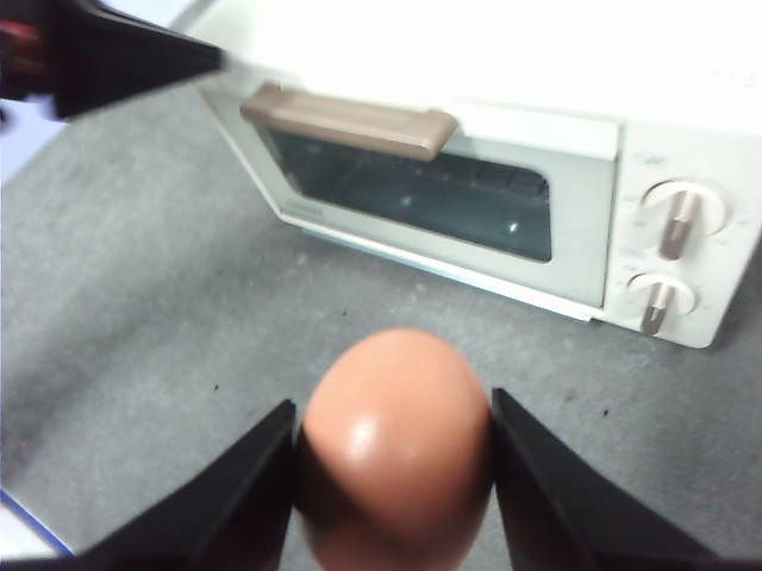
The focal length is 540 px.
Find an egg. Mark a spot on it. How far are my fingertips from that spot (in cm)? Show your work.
Where the fingertips would meet: pixel (394, 412), depth ≈ 12.3 cm
Egg: pixel (395, 475), depth ≈ 9.7 cm
Ahead = object depth − fingertip depth = 9.7 − 12.3 = -2.6 cm
Right of the fingertips ≈ 0.0 cm
Down from the fingertips ≈ 0.5 cm
Straight-line distance = √(ahead² + right² + down²) = √((-2.6)² + 0.0² + 0.5²) = 2.6 cm
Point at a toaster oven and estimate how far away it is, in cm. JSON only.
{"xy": [562, 167], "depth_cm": 27.2}
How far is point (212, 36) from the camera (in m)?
0.355
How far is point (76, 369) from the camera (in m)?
0.503
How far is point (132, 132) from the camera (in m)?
0.709
